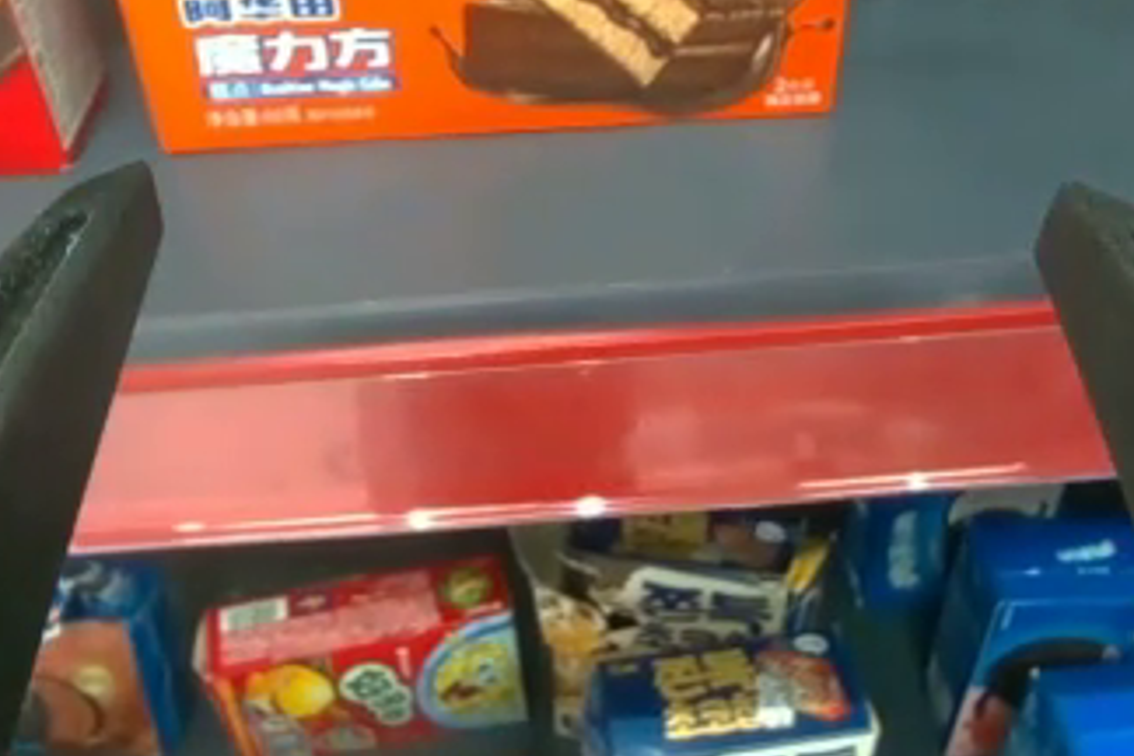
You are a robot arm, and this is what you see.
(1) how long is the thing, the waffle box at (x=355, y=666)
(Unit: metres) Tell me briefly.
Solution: close to 0.154 m
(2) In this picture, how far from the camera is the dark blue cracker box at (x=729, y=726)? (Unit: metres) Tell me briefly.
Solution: Its depth is about 0.448 m.
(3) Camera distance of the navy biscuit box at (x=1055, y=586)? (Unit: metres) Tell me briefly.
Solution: 0.532 m from the camera.
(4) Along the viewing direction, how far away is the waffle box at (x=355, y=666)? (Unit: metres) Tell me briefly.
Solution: Maybe 0.571 m.
